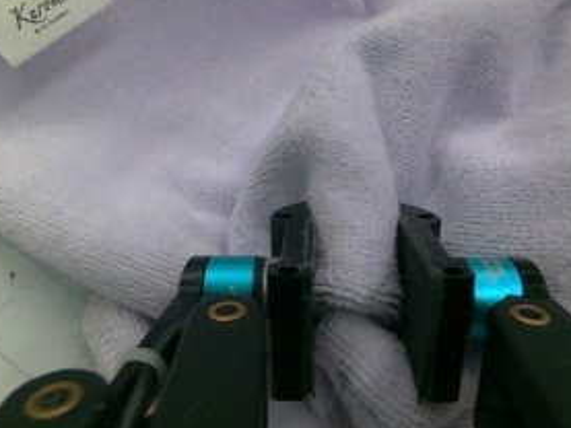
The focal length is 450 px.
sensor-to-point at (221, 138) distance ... 0.130 m
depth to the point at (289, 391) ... 0.079 m
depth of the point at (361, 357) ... 0.084 m
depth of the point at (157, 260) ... 0.092 m
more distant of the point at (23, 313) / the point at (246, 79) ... The point at (246, 79)
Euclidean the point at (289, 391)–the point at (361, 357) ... 0.015 m
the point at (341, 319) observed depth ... 0.087 m
